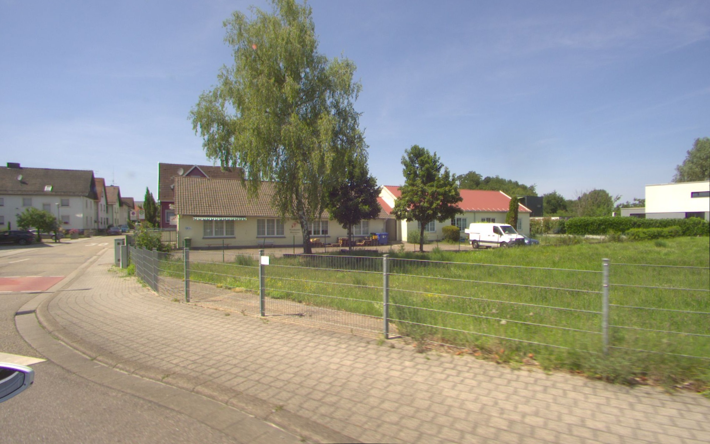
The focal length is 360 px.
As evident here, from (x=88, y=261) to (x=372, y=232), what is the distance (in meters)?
25.1

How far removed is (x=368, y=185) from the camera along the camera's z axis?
89.4 feet

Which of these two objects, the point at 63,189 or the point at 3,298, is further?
the point at 63,189

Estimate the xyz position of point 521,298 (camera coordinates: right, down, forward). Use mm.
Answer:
(4849, 1951, 10615)

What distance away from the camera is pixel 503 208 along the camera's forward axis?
4911cm

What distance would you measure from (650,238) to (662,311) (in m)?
39.0

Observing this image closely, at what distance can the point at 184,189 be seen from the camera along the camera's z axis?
33633 mm

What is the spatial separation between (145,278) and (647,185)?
201ft

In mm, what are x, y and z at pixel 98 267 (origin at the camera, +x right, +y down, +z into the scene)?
(-12076, 1751, 17038)

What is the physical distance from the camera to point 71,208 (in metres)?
61.1

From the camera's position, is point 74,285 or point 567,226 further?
point 567,226

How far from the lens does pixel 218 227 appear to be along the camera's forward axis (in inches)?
1281

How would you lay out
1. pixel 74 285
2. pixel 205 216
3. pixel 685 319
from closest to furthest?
pixel 685 319
pixel 74 285
pixel 205 216

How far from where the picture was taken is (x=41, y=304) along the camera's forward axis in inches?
320

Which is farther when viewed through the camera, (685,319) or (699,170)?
(699,170)

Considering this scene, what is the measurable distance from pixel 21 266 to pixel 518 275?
23269 mm

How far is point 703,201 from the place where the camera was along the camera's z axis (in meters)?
46.0

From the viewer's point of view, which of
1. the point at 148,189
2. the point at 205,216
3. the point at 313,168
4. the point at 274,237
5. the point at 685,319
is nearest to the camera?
the point at 685,319

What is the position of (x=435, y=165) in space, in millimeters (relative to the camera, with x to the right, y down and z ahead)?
(6224, -4699, 28336)

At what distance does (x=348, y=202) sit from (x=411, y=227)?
59.1ft

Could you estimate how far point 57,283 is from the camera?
39.3 ft

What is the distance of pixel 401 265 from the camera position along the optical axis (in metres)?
19.0

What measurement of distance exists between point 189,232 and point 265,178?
15672 millimetres
